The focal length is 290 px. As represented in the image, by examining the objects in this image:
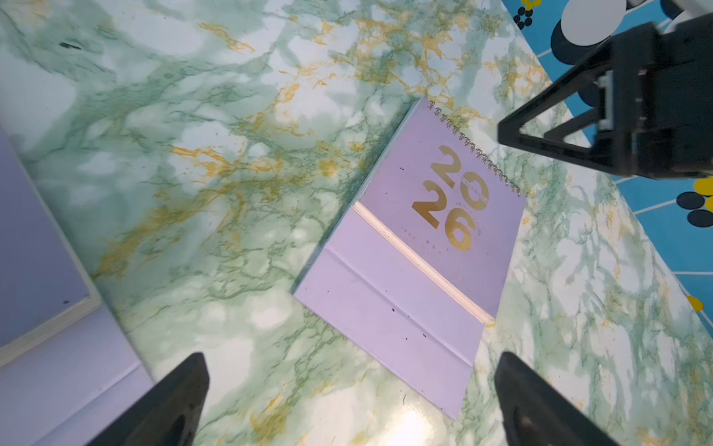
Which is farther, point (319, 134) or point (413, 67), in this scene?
point (413, 67)

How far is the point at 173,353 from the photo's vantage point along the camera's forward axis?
0.536 ft

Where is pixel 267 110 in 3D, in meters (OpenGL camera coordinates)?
(-0.069, 0.082, -0.220)

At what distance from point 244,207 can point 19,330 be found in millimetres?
114

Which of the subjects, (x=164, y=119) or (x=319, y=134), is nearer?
(x=164, y=119)

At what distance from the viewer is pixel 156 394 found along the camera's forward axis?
75 millimetres

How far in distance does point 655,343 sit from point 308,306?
0.446 metres

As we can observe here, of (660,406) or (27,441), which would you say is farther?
(660,406)

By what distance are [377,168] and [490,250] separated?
0.136m

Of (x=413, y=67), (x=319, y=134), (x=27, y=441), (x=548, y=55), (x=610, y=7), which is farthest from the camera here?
(x=548, y=55)

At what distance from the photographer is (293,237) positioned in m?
0.209

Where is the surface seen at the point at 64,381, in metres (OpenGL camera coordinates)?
(-0.139, -0.070, -0.139)

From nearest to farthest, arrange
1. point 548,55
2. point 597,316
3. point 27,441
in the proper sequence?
point 27,441, point 597,316, point 548,55

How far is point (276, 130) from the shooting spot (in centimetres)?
22.1

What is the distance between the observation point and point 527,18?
50.4 centimetres

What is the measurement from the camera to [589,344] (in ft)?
1.073

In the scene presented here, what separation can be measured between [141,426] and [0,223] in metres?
0.139

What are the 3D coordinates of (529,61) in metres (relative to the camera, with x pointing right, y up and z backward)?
(0.251, 0.222, -0.426)

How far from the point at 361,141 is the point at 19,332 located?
229mm

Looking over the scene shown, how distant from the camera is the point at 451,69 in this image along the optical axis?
1.106ft

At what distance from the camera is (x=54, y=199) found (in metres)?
0.152

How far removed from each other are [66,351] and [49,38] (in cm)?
17.0

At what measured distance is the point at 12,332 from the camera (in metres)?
0.127
